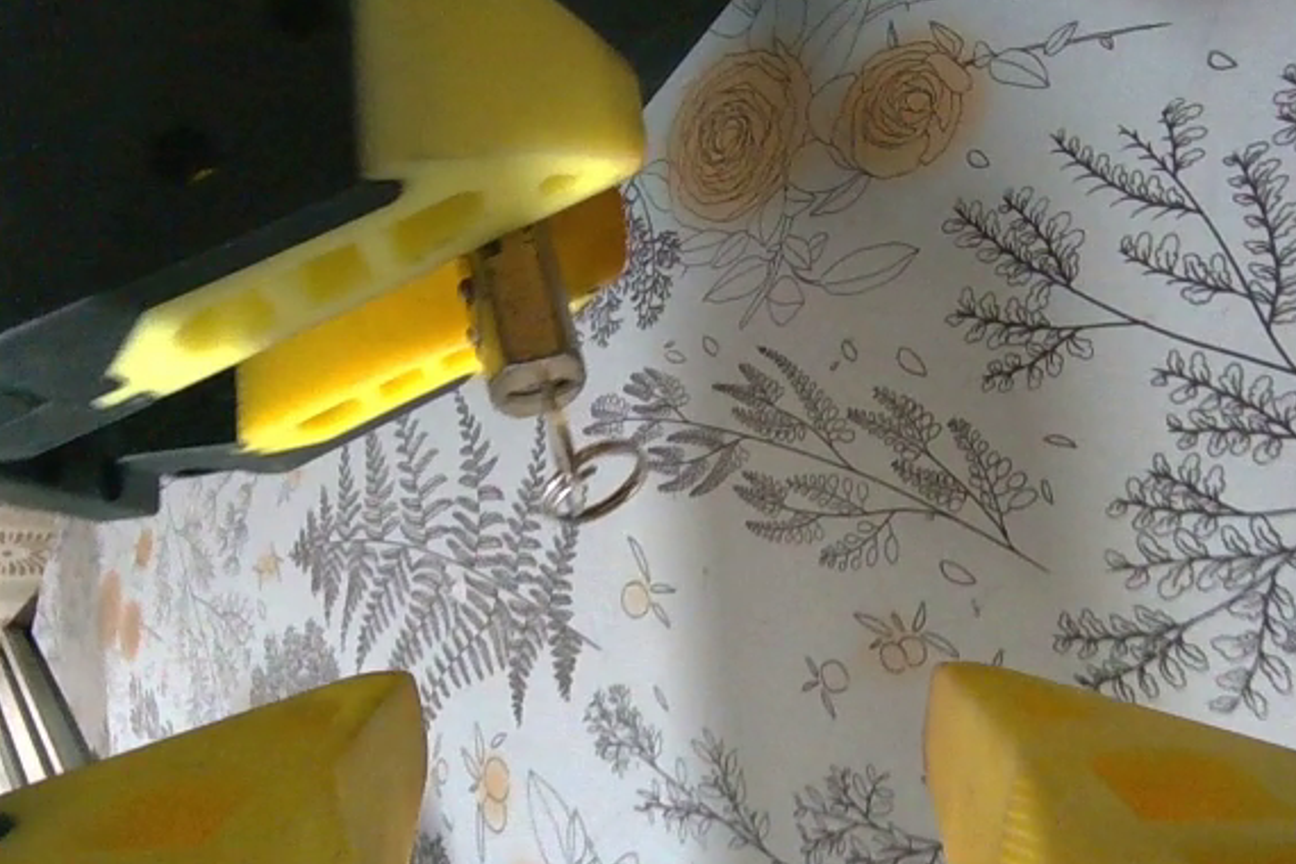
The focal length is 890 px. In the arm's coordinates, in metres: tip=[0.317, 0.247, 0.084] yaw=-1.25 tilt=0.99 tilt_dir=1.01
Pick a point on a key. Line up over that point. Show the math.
Key: pixel (540, 383)
Going straight down, the gripper lands at: (975, 674)
Error right in the picture: about -0.014 m
Error up in the picture: about 0.037 m
Picture right, in the arm's axes = (cos(yaw), sin(yaw)) = (cos(-1.25), sin(-1.25)) = (0.315, -0.949)
Picture up, in the arm's axes = (-sin(yaw), cos(yaw)) = (0.949, 0.315)
Move = error right * picture right + error up * picture up = -0.014 * (0.315, -0.949) + 0.037 * (0.949, 0.315) = (0.031, 0.025) m
Target = tip + move = (0.317, 0.247) + (0.031, 0.025) = (0.348, 0.272) m
Distance to move = sqrt(0.031^2 + 0.025^2) = 0.040 m
Lined up before moving (within 0.02 m)? 0.040 >= 0.02, so no
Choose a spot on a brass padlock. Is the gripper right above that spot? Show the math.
Brass padlock: pixel (517, 308)
Going straight down, the gripper lands at: (975, 674)
Error right in the picture: about -0.011 m
Error up in the picture: about 0.045 m
Picture right, in the arm's axes = (cos(yaw), sin(yaw)) = (cos(-1.25), sin(-1.25)) = (0.315, -0.949)
Picture up, in the arm's axes = (-sin(yaw), cos(yaw)) = (0.949, 0.315)
Move = error right * picture right + error up * picture up = -0.011 * (0.315, -0.949) + 0.045 * (0.949, 0.315) = (0.039, 0.025) m
Target = tip + move = (0.317, 0.247) + (0.039, 0.025) = (0.356, 0.272) m
Distance to move = sqrt(0.039^2 + 0.025^2) = 0.046 m
Lined up (within 0.02 m)? 0.046 >= 0.02, so no
